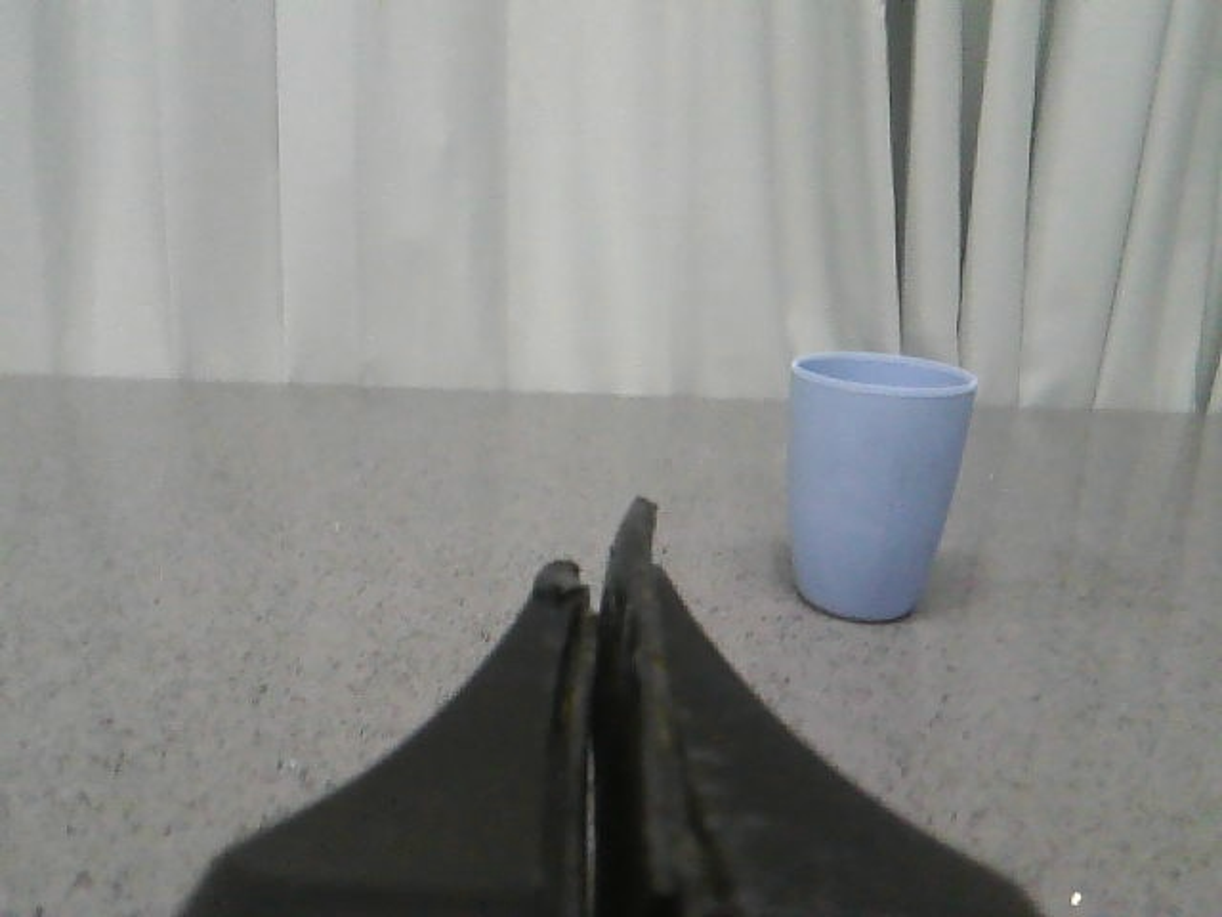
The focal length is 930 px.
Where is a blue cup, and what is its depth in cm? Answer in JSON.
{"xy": [881, 421], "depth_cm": 38.0}
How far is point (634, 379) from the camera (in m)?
0.81
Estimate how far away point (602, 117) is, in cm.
74.2
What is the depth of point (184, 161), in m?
0.73
